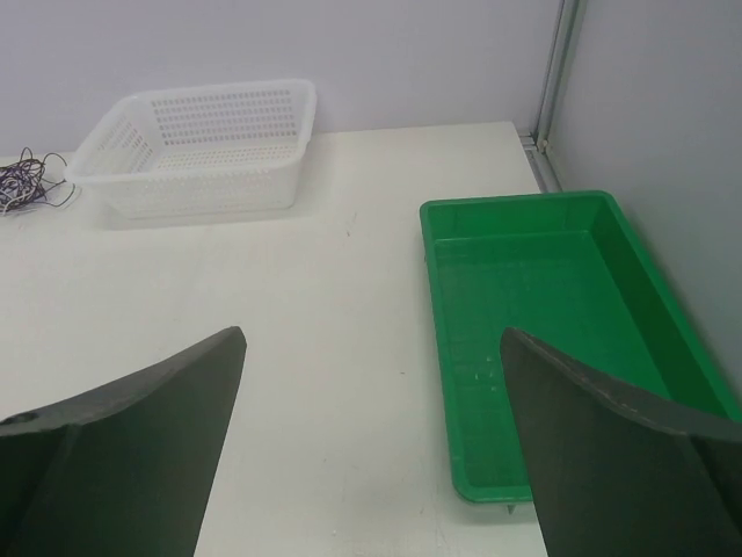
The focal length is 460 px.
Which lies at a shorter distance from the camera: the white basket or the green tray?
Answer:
the green tray
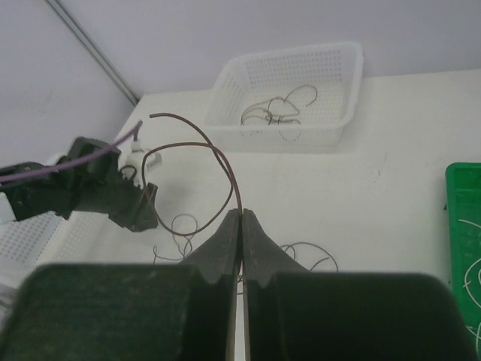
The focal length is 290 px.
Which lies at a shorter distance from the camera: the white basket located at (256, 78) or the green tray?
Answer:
the green tray
